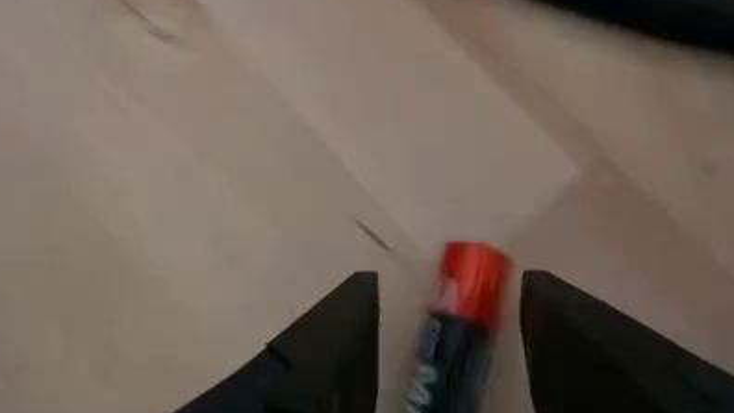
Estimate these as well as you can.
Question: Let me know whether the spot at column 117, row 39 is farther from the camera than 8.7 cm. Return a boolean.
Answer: true

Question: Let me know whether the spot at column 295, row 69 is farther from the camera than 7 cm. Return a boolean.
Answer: true

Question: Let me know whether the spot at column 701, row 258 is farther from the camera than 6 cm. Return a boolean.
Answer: true

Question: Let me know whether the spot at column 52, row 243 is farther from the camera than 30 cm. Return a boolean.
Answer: false

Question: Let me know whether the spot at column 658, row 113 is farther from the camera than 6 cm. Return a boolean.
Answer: true

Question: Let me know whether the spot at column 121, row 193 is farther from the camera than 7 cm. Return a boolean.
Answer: true

